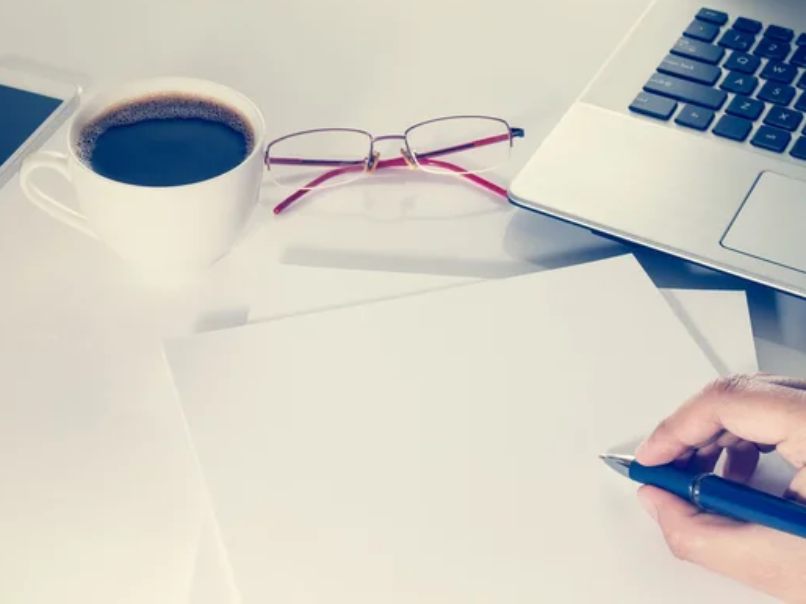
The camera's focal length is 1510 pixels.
### How far is the eyeglasses from where the picture was taken in m? Digits only.
0.766

### From the camera, how far is the pink eyeglass frame in m? Digits only.
0.751

### Which is further into the scene, the spot at pixel (748, 434) or the laptop key near (686, 91)?
laptop key near (686, 91)

### Would you say the white ceramic mug sits under 1.3 m away from the camera? True or false?
true

### Let me know the depth of the spot at pixel (540, 443). Give it in m. Digits only.
0.620

### Checking: how far is the spot at pixel (104, 294) from my camera right now in m? Digits only.
0.700

### Depth of the spot at pixel (265, 471) from the viewer in m? Digits only.
0.613

